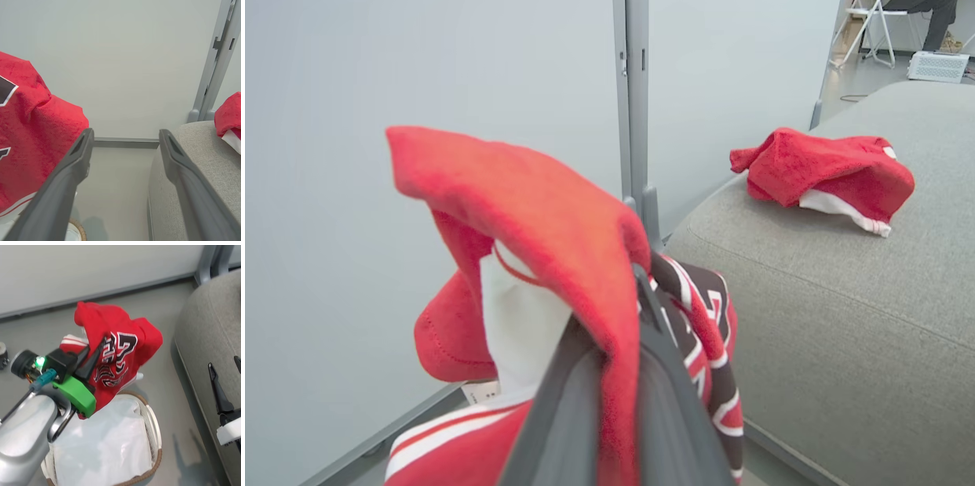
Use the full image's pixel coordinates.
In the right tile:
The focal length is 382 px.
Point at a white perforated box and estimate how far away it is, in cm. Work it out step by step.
Pixel: (939, 66)
Edge pixels: (909, 64), (964, 68)
Apparent size = sqrt((964 - 909)**2 + (68 - 64)**2) = 55 px
Real size ~ 33.3 cm
Depth = focal length * real size / apparent size = 382 * 33.3 / 55 = 231.3 cm
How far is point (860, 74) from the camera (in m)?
2.695
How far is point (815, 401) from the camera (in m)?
0.394
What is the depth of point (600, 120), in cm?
65.5
